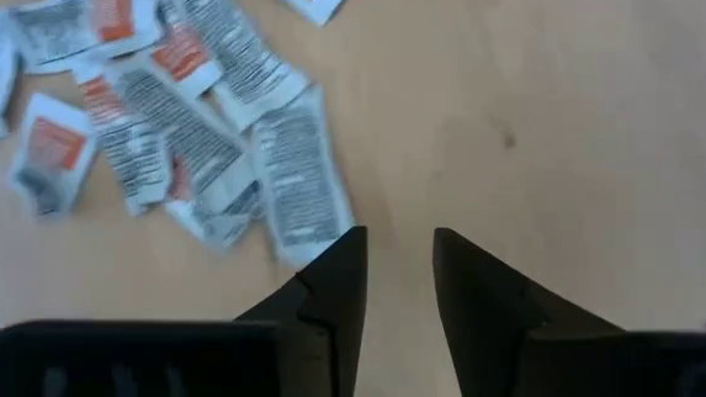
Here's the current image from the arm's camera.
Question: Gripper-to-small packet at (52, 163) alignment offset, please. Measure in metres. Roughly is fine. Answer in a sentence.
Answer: To aim the arm at the small packet at (52, 163), jog it 0.13 metres left and 0.01 metres up.

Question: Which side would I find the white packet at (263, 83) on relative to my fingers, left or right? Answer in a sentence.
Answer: To line up with the white packet at (263, 83), the gripper must shift left.

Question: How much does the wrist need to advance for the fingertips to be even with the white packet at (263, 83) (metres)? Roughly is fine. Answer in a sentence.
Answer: Projected onto the approach axis, the distance from the fingertips to the white packet at (263, 83) comes to 0.05 metres.

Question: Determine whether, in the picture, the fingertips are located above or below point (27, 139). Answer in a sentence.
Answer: The fingertips appear below point (27, 139) in the picture.

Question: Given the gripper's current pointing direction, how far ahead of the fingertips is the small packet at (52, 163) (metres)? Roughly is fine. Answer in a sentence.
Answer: Along where the gripper points, the separation between its tips and the small packet at (52, 163) is 0.05 metres.

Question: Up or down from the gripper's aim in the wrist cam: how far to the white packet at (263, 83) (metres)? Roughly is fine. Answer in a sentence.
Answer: To line the gripper up with the white packet at (263, 83) in its own frame, it must move 0.04 metres up.

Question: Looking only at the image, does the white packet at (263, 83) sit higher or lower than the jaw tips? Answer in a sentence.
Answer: The white packet at (263, 83) is higher in the image.

